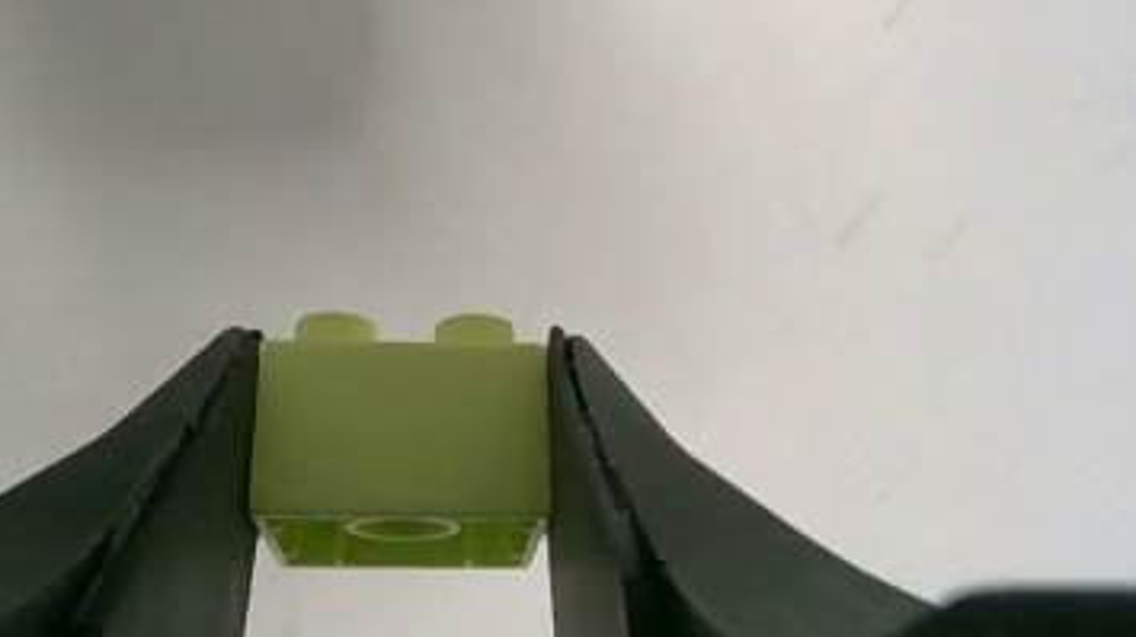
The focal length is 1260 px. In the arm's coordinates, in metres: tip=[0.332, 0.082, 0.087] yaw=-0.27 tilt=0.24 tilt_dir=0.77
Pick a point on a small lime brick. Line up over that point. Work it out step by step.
Small lime brick: pixel (401, 443)
Where the gripper would land: (408, 360)
Gap right in the picture ≈ -0.002 m
Gap up in the picture ≈ 0.004 m
Picture right, in the arm's axes = (cos(yaw), sin(yaw)) = (cos(-0.27), sin(-0.27)) = (0.964, -0.267)
Picture up, in the arm's axes = (-sin(yaw), cos(yaw)) = (0.267, 0.964)
Move = gap right × picture right + gap up × picture up = -0.002 × (0.964, -0.267) + 0.004 × (0.267, 0.964) = (-0.001, 0.004) m
Target = tip + move = (0.332, 0.082) + (-0.001, 0.004) = (0.331, 0.086) m
Length of the move = √((-0.001)² + 0.004²) = 0.004 m
Lined up before moving (within 0.02 m)? 0.004 < 0.02, so yes
